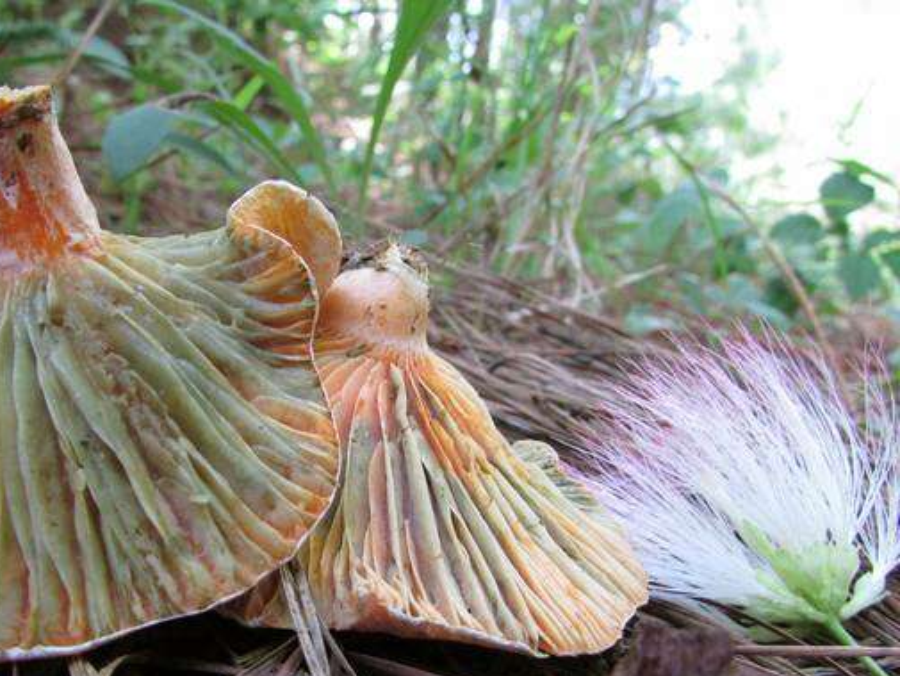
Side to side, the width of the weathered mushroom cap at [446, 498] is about 0.052 metres.
